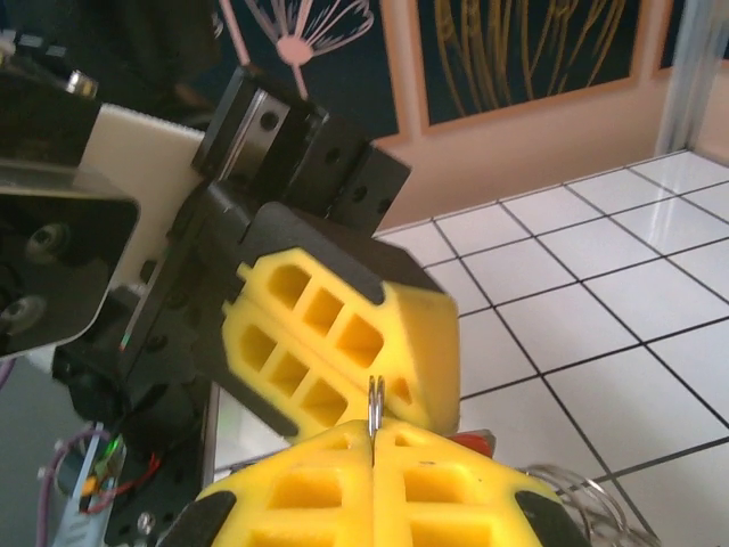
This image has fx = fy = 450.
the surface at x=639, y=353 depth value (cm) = 39.9
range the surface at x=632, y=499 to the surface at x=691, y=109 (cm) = 62.9
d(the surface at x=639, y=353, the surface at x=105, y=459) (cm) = 48.9
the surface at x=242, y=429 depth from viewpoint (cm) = 41.5
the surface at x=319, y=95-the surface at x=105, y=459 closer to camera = surface at x=105, y=459
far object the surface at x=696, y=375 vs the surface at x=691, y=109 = surface at x=691, y=109
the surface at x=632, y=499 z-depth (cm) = 30.5
